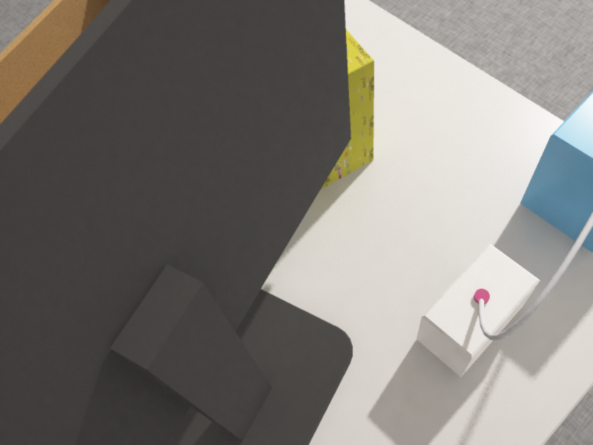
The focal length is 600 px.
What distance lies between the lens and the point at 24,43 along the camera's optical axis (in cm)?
74.3

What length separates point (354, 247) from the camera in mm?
642

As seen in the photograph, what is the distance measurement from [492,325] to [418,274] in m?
0.12

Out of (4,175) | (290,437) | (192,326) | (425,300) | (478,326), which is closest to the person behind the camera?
(4,175)

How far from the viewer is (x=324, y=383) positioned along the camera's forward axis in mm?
569

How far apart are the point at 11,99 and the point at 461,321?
61.2 cm

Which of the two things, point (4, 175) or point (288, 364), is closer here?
point (4, 175)

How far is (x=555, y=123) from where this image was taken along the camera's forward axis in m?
0.69

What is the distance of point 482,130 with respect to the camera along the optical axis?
0.69 metres

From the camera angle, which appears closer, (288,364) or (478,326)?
(478,326)

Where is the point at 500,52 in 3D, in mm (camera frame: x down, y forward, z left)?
(-430, 1512, -517)

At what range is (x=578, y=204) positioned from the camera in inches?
22.48

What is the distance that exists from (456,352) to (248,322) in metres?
0.21

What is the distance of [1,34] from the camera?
1743 millimetres

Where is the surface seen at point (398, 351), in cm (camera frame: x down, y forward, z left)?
(12.6, 58.5, -10.0)

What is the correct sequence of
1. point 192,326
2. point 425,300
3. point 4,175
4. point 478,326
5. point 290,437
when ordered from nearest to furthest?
point 4,175 < point 192,326 < point 478,326 < point 290,437 < point 425,300

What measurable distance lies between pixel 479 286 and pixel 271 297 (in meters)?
0.21

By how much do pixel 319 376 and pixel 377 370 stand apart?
57 millimetres

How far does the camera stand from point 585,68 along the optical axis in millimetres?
1460

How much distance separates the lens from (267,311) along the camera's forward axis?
60.9cm

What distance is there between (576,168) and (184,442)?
438 mm

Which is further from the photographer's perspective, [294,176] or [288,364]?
[288,364]

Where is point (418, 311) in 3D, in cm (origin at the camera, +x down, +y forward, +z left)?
(8.9, 60.2, -12.3)
